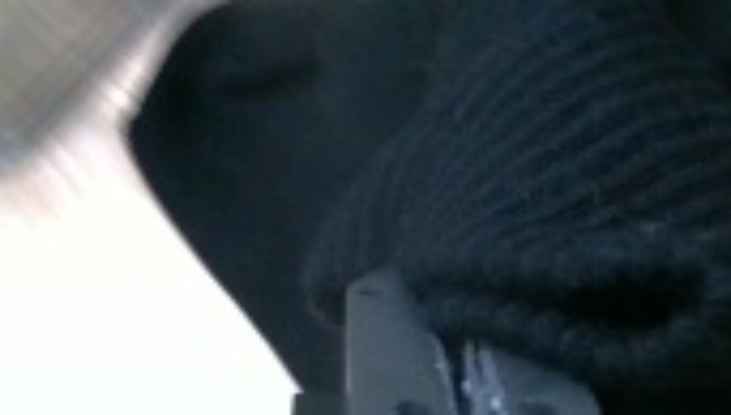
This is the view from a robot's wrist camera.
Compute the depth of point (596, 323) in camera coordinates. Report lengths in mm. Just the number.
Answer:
88
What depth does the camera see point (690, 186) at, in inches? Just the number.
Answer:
3.6
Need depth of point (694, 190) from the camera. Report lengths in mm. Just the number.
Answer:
92
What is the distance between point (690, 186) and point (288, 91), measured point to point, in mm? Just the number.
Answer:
149
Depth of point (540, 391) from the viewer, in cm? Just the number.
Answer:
8.1
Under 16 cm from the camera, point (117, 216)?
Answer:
No
